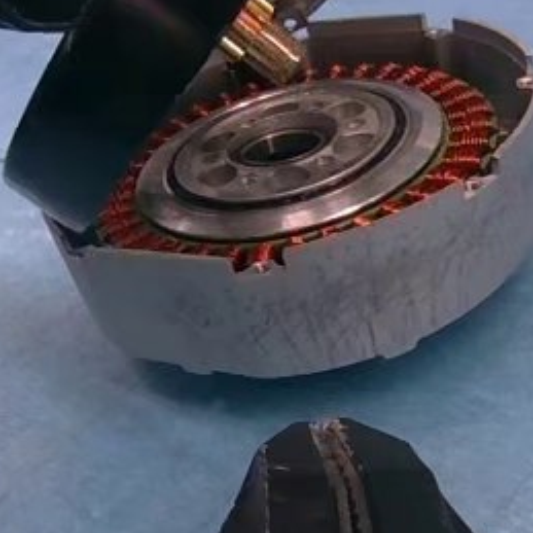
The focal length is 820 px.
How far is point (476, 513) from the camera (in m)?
0.124
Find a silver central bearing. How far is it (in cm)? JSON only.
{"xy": [303, 157], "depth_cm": 15.6}
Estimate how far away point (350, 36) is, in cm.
18.3
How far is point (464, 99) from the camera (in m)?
0.156
